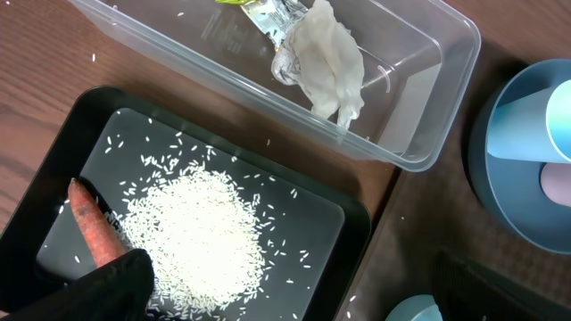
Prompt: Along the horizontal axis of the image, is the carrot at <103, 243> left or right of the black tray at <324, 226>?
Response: left

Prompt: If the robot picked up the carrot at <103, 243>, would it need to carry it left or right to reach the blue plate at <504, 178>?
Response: right

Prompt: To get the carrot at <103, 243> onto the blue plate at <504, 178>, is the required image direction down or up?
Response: up

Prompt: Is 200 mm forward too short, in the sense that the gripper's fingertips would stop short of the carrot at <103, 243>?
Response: Nope

